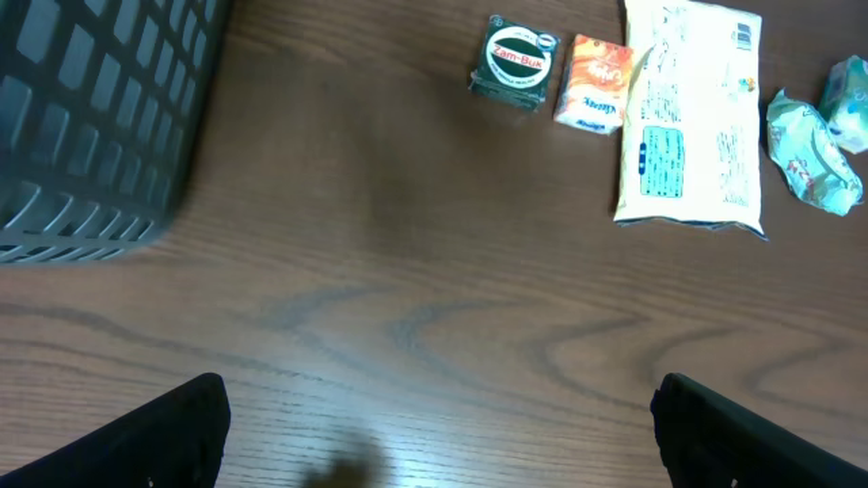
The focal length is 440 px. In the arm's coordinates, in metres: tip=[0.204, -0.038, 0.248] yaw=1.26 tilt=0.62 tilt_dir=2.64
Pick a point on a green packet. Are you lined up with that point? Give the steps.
Green packet: at (510, 76)
Spot straight below the gripper: (392, 337)
Gap right in the picture ≈ 0.091 m
Gap up in the picture ≈ 0.212 m
Picture right, in the arm's axes = (cos(yaw), sin(yaw)) = (cos(1.26), sin(1.26)) = (0.306, 0.952)
Picture up, in the arm's axes = (-sin(yaw), cos(yaw)) = (-0.952, 0.306)
Move = gap right × picture right + gap up × picture up = 0.091 × (0.306, 0.952) + 0.212 × (-0.952, 0.306) = (-0.174, 0.152) m
New position = tip + move = (0.204, -0.038) + (-0.174, 0.152) = (0.030, 0.114) m
Length of the move = √((-0.174)² + 0.152²) = 0.231 m
Lined up (within 0.02 m)? 0.231 ≥ 0.02, so no
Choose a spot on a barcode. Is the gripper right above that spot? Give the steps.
Barcode: at (742, 34)
Spot straight below the gripper: (392, 337)
Gap right in the picture ≈ 0.293 m
Gap up in the picture ≈ 0.259 m
Picture right, in the arm's axes = (cos(yaw), sin(yaw)) = (cos(1.26), sin(1.26)) = (0.306, 0.952)
Picture up, in the arm's axes = (-sin(yaw), cos(yaw)) = (-0.952, 0.306)
Move = gap right × picture right + gap up × picture up = 0.293 × (0.306, 0.952) + 0.259 × (-0.952, 0.306) = (-0.157, 0.358) m
New position = tip + move = (0.204, -0.038) + (-0.157, 0.358) = (0.047, 0.320) m
Length of the move = √((-0.157)² + 0.358²) = 0.391 m
Lined up (within 0.02 m)? 0.391 ≥ 0.02, so no
